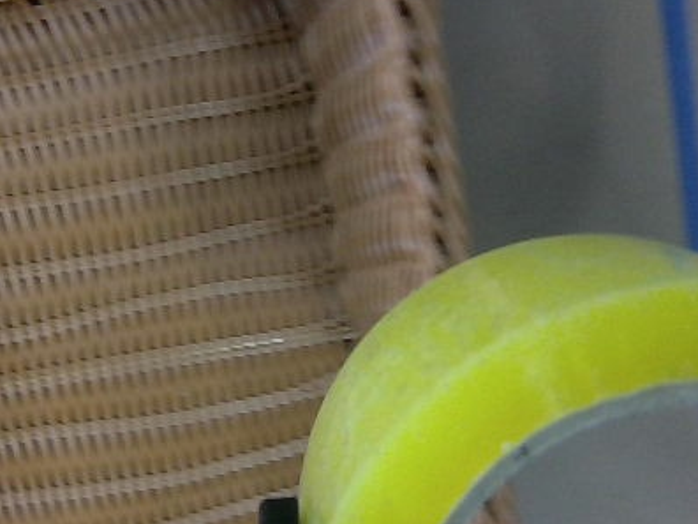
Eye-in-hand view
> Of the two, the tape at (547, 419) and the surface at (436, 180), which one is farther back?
the surface at (436, 180)
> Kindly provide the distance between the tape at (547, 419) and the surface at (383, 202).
~14.8 centimeters
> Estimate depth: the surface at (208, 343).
~29.6 centimeters
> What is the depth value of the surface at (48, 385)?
~29.3 centimeters
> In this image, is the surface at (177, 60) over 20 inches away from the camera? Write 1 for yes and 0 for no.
0
